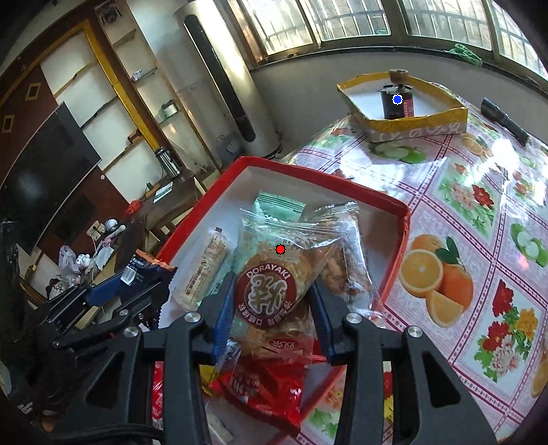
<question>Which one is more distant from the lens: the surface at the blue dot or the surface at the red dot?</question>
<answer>The surface at the blue dot</answer>
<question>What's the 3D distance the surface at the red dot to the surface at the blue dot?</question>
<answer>12.3 in</answer>
